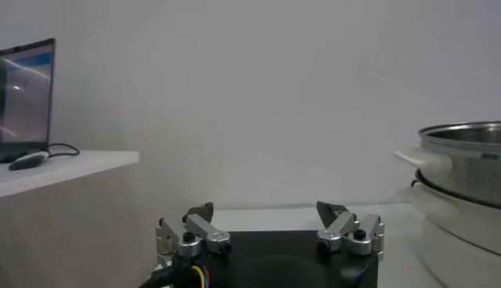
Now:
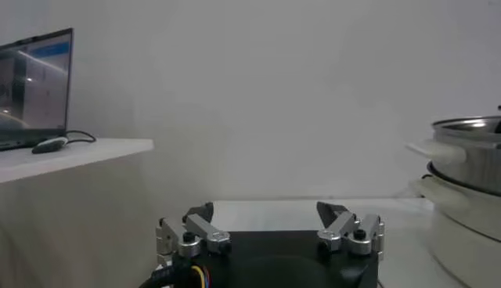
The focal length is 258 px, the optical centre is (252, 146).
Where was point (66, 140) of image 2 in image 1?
[46, 154]
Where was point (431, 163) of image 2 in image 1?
[419, 170]
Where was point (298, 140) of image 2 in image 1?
[288, 148]
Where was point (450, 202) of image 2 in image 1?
[439, 211]
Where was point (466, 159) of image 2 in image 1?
[452, 167]
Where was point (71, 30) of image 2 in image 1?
[53, 40]
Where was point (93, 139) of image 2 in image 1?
[77, 152]
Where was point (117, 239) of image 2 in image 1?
[104, 253]
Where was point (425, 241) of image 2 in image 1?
[416, 249]
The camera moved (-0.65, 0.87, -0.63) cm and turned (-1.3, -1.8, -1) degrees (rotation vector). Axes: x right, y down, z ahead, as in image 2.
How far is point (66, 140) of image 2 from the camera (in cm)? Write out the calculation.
In image 1: (46, 154)
Lens distortion: small
Without the rotation = (46, 154) rotated by (1.3, 1.8, 1) degrees = (59, 145)
Parallax in x = 59 - 66 = -7 px, too small to triangulate
Depth ≈ 45.8 cm
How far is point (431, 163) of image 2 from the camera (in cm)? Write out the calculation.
In image 1: (419, 170)
Lens distortion: small
Without the rotation = (419, 170) rotated by (1.3, 1.8, 1) degrees = (430, 168)
Parallax in y = 168 - 163 = 5 px, too small to triangulate
Depth ≈ 42.0 cm
